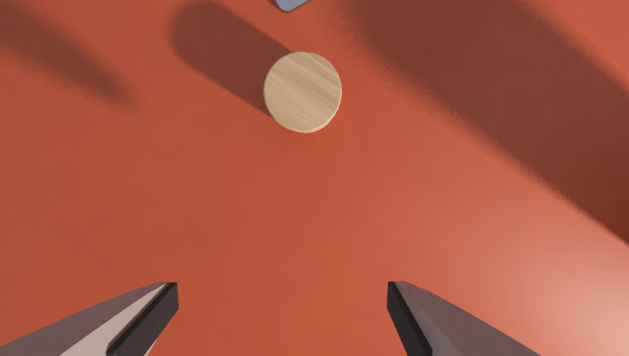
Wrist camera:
**Question:** From the camera's point of view, is the cylinder near [303, 91] or the point at [50, 16] farther away?
A) the cylinder near [303, 91]
B) the point at [50, 16]
**Answer:** B

**Question:** More than 70 mm between the camera and the point at [293, 98]?
A) Yes
B) No
**Answer:** A

**Question:** I want to know how far the cylinder near [303, 91] is from the point at [450, 4].
A) 266 mm
B) 104 mm
C) 167 mm
**Answer:** B

**Question:** Could you check if the point at [572, 151] is closer to the camera than 80 mm?
A) No
B) Yes
**Answer:** A

**Question:** the depth at the point at [373, 56]?
A) 252 mm
B) 172 mm
**Answer:** B

**Question:** What's the range from the camera to the point at [311, 242]?
A) 188 mm
B) 94 mm
**Answer:** A

